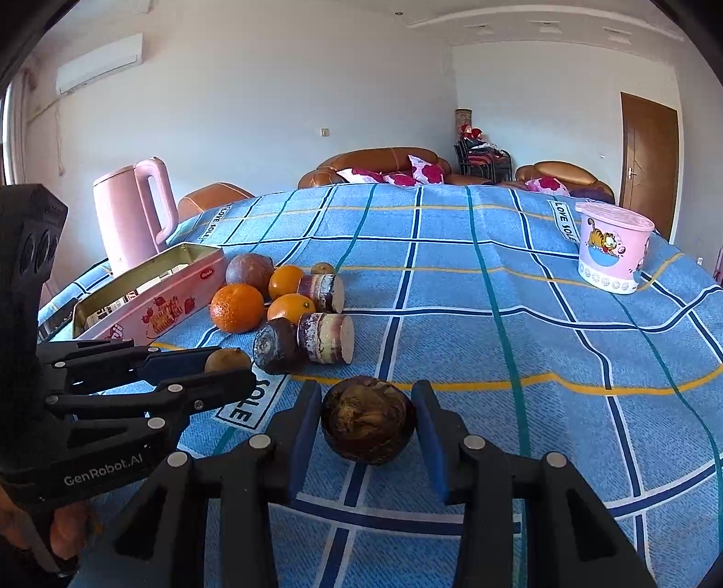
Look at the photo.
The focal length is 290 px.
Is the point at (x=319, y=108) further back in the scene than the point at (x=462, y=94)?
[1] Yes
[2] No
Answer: [2]
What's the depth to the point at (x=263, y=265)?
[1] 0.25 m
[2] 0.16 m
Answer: [1]
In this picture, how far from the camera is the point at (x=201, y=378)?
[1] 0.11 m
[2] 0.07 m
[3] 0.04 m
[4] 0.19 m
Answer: [1]
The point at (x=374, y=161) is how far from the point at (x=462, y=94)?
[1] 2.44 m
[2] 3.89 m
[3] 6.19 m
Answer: [1]
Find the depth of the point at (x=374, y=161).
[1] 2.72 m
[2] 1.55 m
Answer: [1]
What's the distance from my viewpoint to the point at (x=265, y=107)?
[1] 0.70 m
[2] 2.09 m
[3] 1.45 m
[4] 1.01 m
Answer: [2]
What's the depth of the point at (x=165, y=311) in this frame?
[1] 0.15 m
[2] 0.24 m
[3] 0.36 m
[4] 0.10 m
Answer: [2]
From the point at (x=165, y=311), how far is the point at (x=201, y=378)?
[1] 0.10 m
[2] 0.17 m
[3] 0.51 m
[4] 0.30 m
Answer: [2]
